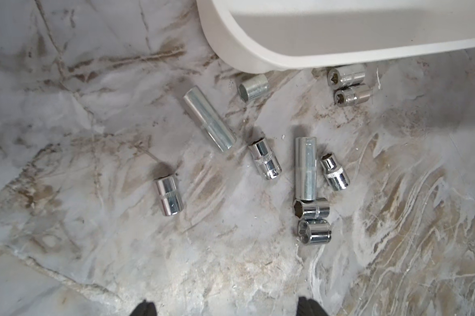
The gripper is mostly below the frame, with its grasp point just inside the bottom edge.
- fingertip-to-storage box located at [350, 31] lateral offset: 10.4 cm right
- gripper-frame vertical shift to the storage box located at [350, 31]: 7.4 cm up
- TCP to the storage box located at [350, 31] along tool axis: 19.3 cm
